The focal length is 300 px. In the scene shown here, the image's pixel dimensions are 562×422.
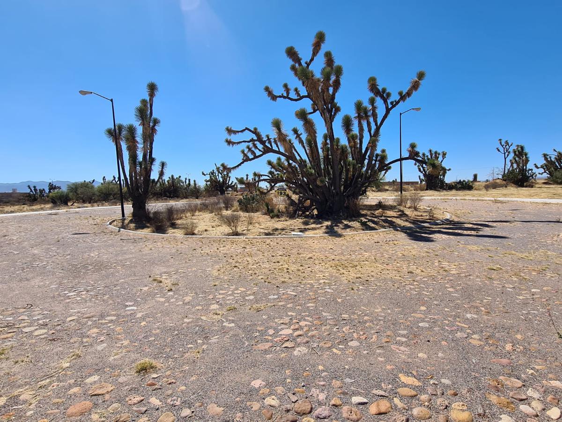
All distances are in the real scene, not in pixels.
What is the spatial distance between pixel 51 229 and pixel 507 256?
1644 cm

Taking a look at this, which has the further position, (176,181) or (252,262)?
(176,181)

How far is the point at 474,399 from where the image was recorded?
7.38 ft

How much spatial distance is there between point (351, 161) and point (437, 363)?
13.4 metres

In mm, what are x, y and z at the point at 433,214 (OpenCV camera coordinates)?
(7447, 171, 14547)

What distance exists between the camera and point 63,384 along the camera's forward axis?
2512 millimetres

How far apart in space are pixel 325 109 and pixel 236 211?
902 cm

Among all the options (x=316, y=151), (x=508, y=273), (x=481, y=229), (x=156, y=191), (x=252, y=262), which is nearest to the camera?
(x=508, y=273)

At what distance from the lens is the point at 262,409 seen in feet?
7.23

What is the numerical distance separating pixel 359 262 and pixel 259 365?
4.24 metres

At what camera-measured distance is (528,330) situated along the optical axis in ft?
10.7

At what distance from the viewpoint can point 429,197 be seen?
28234 mm

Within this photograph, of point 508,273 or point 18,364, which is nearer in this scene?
point 18,364

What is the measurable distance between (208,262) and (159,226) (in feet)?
24.4

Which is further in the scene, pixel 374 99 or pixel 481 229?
pixel 374 99

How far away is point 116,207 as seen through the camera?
26.5 metres

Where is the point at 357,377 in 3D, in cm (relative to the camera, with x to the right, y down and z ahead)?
(65, 143, 257)

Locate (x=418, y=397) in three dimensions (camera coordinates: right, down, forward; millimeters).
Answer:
(1051, 1422, 2275)

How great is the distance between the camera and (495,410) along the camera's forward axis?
2135 mm

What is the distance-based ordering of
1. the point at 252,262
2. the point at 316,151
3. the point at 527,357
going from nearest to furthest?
the point at 527,357 → the point at 252,262 → the point at 316,151

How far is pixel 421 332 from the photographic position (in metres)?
3.31

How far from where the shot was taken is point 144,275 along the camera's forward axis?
5953 millimetres

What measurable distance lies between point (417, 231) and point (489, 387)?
28.9ft
